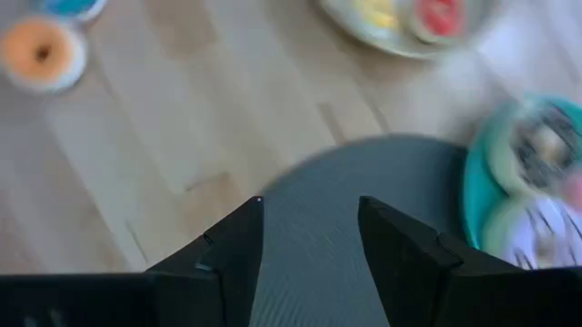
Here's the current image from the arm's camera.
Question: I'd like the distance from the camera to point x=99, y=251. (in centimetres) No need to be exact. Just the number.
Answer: 20

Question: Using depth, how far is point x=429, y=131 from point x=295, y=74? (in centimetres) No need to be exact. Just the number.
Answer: 13

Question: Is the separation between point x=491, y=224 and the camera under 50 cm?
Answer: yes

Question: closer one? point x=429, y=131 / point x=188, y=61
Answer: point x=188, y=61

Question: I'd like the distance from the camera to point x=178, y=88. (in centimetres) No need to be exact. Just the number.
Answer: 22

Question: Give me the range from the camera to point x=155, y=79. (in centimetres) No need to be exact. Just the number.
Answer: 22

